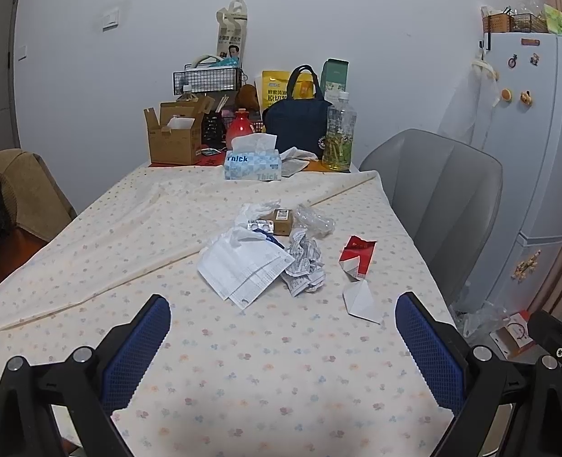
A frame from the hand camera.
Question: How far into the scene is point (279, 29), counting from the camera? Report lengths in centimetres.
Answer: Roughly 93.2 cm

Question: How far into the scene is point (349, 153), counting from the camera? Report lengths in centimetres.
Answer: Roughly 78.2 cm

Question: How far into the scene is point (46, 156), counting from the camera? Report lengths in centimetres.
Answer: Roughly 117.8 cm

Question: How far into the scene is point (422, 203), counting from the camera? Report lengths in centimetres.
Answer: Roughly 76.1 cm

